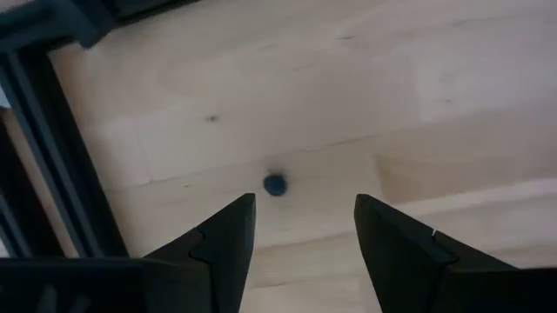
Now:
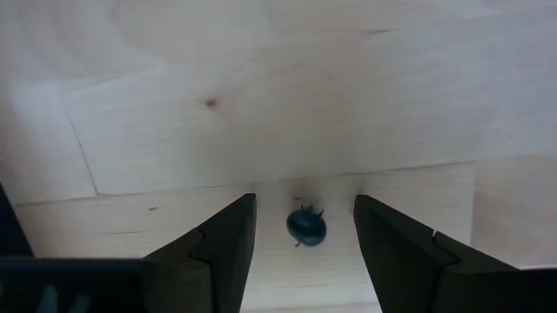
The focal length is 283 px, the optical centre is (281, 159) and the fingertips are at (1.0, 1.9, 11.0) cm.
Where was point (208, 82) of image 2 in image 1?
[210, 107]
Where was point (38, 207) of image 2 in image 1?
[118, 193]
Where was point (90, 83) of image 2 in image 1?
[146, 116]
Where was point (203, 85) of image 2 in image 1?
[208, 110]
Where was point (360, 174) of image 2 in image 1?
[304, 150]
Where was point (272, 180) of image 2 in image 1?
[253, 159]
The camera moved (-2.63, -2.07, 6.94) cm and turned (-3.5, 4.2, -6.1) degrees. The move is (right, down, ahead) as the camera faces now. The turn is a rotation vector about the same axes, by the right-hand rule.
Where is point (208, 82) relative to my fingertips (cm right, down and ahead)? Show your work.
Match in image 1: (210, 107)
Lens distortion: small, but the point shifts too little to triangulate reliably
Depth by eye ≈ 9.7 cm
Right of the camera = (x - centre x) × depth / focal length = (208 - 281) × 9.7 / 283 = -2.5 cm
Down from the camera = (y - centre y) × depth / focal length = (82 - 159) × 9.7 / 283 = -2.6 cm
Offset = (right, down, depth) - fingertips = (-2.5, -2.6, 9.7) - (1.0, 1.9, 11.0) = (-3.5, -4.5, -1.3) cm
Between the fingers? no
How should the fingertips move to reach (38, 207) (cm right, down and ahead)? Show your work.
Match in image 1: (118, 193)
Lens distortion: small
Without the rotation = (118, 193) rotated by (3.5, -4.2, 6.1) degrees = (88, 157)
Parallax in x = 88 - 38 = 50 px
Pixels from centre = 88 - 281 = -193 px
Depth = (focal length × move right - pixels from centre × move ahead) / parallax = (283 × (-2.63) - (-193) × 6.94) / 50 = (-744.29 - (-1339.42)) / 50 = 595.13 / 50 = 11.9 cm
Right of the camera ≈ -10.4 cm
Down from the camera ≈ 2.0 cm
Offset = (right, down, depth) - fingertips = (-10.4, 2.0, 11.9) - (1.0, 1.9, 11.0) = (-11.4, 0.1, 0.9) cm
Between the fingers? no
